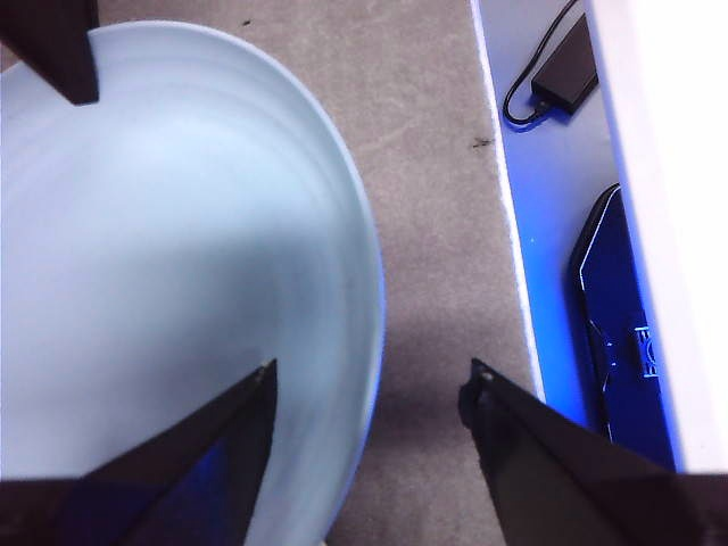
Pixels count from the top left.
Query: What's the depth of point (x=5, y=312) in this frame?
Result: Approx. 201 millimeters
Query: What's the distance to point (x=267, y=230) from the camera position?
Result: Approx. 191 millimeters
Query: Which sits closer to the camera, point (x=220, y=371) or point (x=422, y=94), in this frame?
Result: Point (x=220, y=371)
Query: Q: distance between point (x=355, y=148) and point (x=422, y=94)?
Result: Approx. 46 millimeters
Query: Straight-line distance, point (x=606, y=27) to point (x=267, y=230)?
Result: Approx. 201 millimeters
